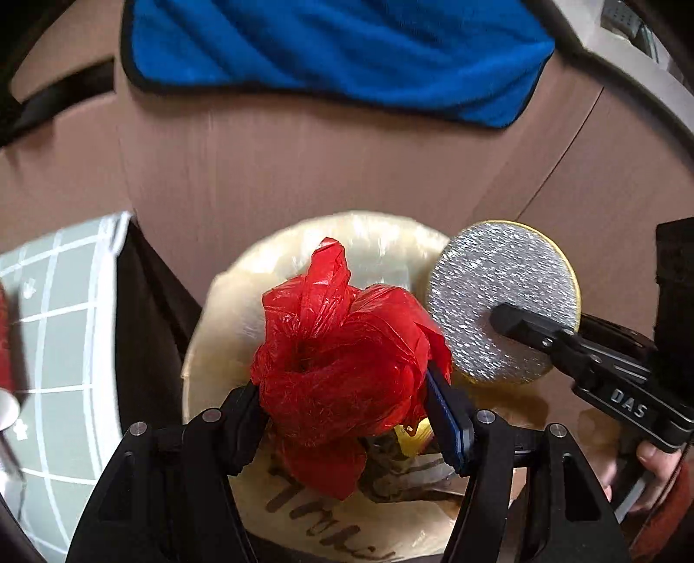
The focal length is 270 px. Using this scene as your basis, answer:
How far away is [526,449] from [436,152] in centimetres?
27.7

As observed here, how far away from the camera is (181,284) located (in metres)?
0.255

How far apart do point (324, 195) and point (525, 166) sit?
253 mm

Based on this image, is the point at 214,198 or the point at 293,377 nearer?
the point at 293,377

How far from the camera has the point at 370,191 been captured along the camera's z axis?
0.863 feet

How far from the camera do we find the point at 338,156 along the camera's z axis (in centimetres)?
21.2

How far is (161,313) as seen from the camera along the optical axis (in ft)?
0.653

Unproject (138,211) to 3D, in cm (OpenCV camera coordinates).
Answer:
(-17.3, -6.8, 16.2)

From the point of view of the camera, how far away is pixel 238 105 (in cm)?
13.8

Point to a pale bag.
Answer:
(382, 236)

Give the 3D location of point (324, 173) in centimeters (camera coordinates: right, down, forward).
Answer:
(-2.2, -10.8, 22.2)

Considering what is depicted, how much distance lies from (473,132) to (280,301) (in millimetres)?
279

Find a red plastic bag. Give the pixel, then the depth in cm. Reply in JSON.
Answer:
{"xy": [342, 346], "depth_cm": 8.7}

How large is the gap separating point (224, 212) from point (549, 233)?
0.352 metres

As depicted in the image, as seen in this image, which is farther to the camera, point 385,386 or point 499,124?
point 499,124

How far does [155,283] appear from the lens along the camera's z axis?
0.653ft

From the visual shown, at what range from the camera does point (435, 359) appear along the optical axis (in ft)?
0.349

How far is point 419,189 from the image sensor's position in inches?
11.36

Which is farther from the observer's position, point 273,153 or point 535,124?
point 535,124
